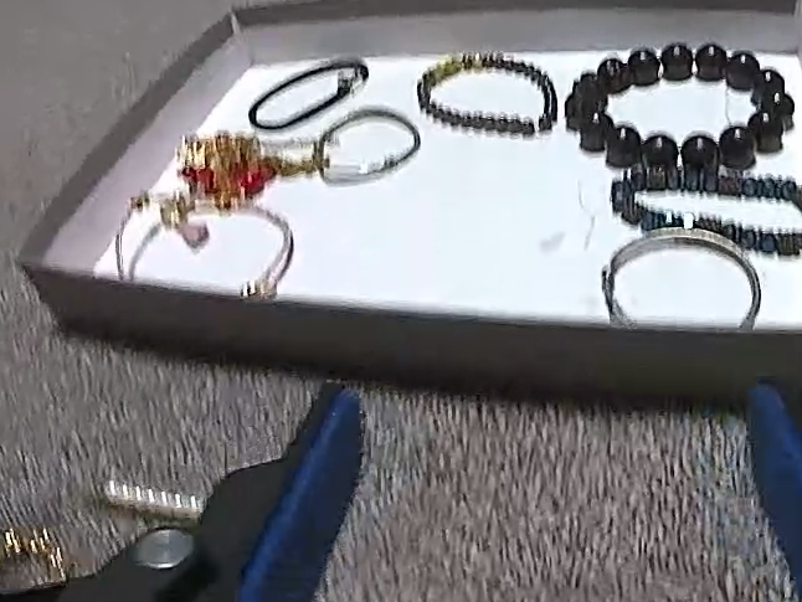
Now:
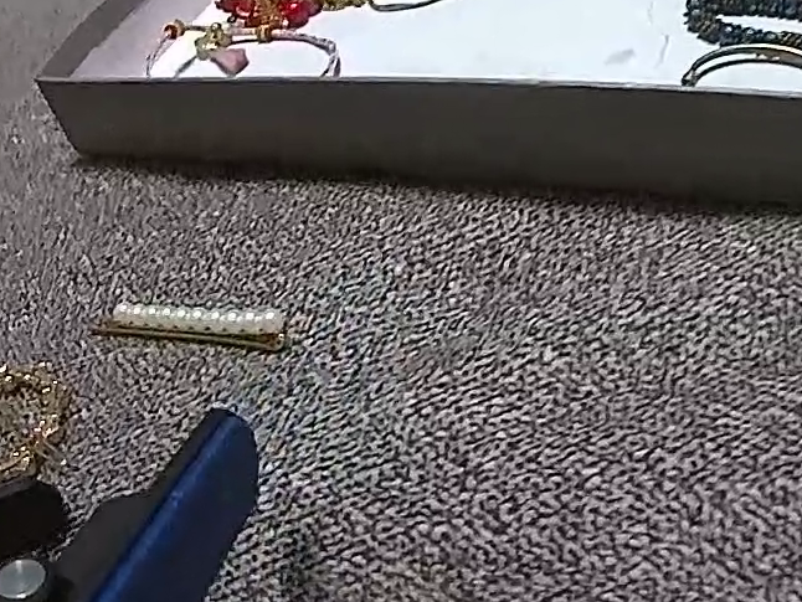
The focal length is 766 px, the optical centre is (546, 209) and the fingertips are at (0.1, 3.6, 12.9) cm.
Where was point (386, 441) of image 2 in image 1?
out of view
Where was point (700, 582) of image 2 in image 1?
out of view
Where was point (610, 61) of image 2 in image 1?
[542, 247]
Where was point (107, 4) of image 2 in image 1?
[77, 174]
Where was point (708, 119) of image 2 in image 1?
[618, 344]
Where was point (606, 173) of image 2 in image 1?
[529, 378]
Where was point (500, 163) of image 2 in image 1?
[437, 370]
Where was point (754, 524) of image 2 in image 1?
out of view
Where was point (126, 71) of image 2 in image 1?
[97, 249]
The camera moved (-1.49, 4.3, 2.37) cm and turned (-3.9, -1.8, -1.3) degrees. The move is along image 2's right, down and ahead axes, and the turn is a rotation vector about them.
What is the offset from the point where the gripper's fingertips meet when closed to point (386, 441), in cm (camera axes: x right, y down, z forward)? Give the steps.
Same point in image 1: out of view, so can't triangulate
Depth by eye ≈ 15.3 cm
Right of the camera ≈ -3.4 cm
Down from the camera ≈ 4.9 cm
Offset = (right, down, depth) − fingertips = (-3.4, 4.9, 15.3) − (0.1, 3.6, 12.9) = (-3.5, 1.3, 2.4) cm
Between the fingers? no
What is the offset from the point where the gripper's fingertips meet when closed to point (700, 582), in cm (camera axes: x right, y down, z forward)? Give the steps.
Same point in image 1: out of view, so can't triangulate
Depth by eye ≈ 12.7 cm
Right of the camera ≈ 2.8 cm
Down from the camera ≈ 6.9 cm
Offset = (right, down, depth) − fingertips = (2.8, 6.9, 12.7) − (0.1, 3.6, 12.9) = (2.7, 3.3, -0.2) cm
Between the fingers? no
